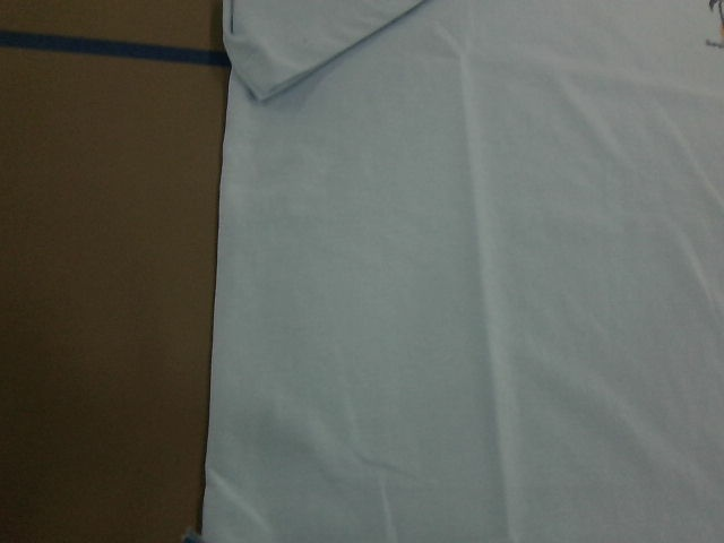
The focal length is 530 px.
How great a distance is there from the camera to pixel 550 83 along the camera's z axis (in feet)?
1.095

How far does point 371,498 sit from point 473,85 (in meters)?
0.239

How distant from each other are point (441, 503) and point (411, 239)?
13.2cm

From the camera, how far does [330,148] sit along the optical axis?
0.289 meters

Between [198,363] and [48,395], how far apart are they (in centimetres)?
6.3

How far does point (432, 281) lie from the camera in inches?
10.98

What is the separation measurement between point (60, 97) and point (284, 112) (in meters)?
0.112

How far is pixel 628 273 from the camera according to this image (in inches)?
12.05

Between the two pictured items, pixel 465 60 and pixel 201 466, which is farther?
pixel 465 60

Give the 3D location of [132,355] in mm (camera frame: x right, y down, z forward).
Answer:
(-104, 37, 238)

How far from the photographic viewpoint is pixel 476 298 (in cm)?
28.1

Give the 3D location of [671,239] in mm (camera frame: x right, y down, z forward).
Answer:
(188, -22, 320)

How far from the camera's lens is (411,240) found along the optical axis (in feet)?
0.928

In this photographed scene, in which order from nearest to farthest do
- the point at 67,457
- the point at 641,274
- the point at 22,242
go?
the point at 67,457 → the point at 22,242 → the point at 641,274

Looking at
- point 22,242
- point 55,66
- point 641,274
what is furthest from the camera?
point 641,274

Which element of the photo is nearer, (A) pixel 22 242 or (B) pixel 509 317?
(A) pixel 22 242

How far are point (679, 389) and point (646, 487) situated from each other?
58mm

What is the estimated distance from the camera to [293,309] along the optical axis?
0.258 meters

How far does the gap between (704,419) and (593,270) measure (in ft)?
0.330

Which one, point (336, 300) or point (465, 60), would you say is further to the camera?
point (465, 60)

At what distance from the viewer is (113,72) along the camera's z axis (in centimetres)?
27.5

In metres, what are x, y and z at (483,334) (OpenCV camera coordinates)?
(0.064, 0.031, 0.276)

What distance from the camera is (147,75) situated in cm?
27.9
